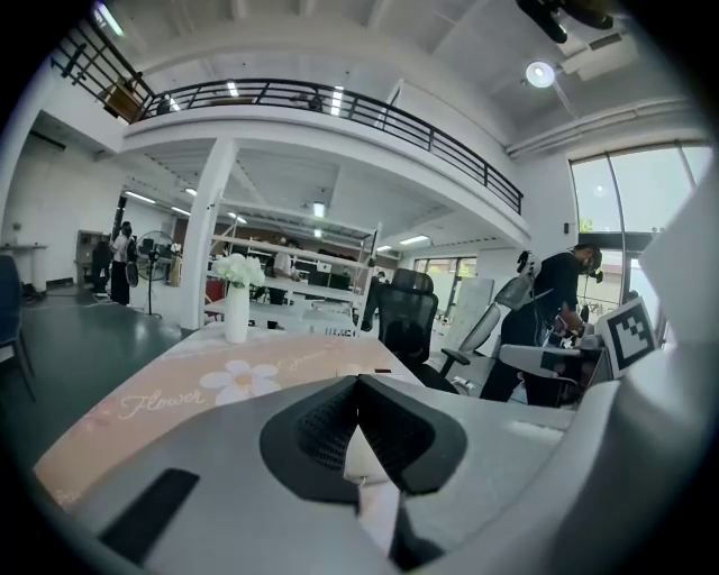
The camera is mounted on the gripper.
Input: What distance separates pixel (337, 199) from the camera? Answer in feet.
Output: 11.0 feet.
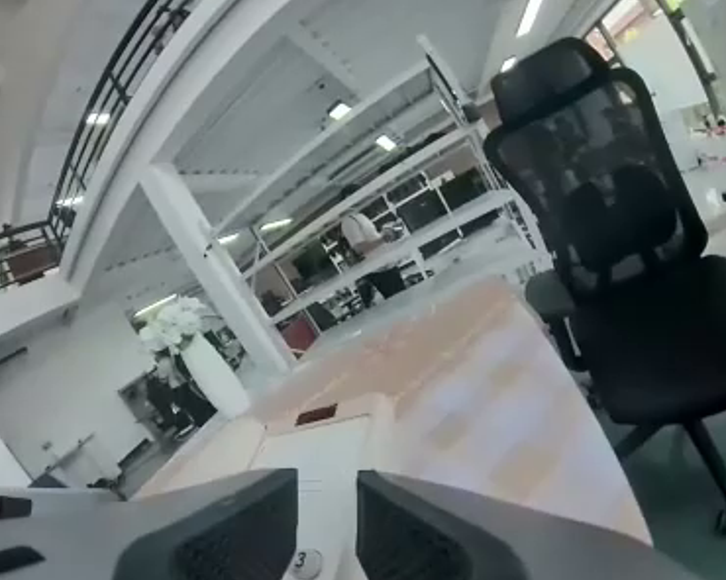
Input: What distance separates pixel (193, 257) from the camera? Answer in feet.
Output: 6.9 feet.
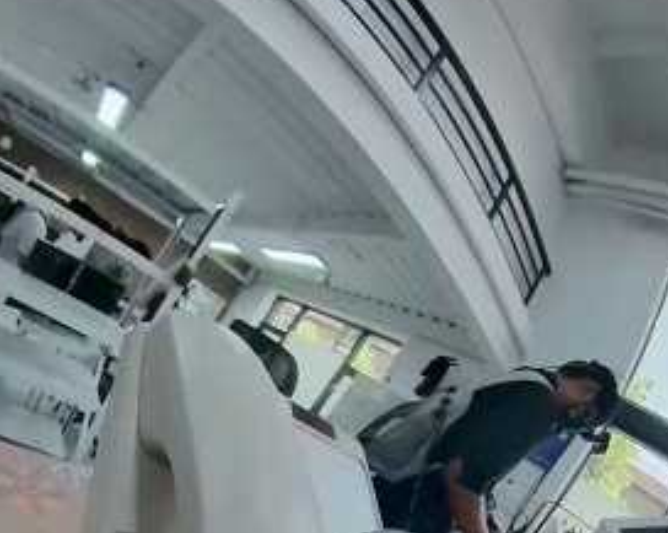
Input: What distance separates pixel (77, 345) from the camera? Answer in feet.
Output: 6.6 feet.
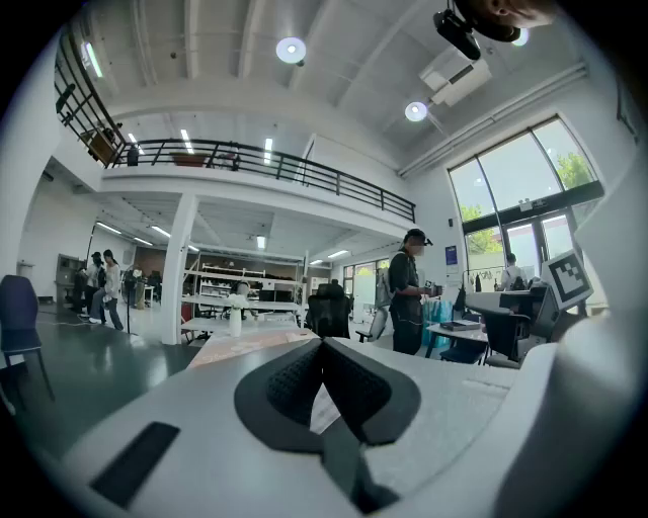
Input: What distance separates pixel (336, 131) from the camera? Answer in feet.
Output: 11.4 feet.
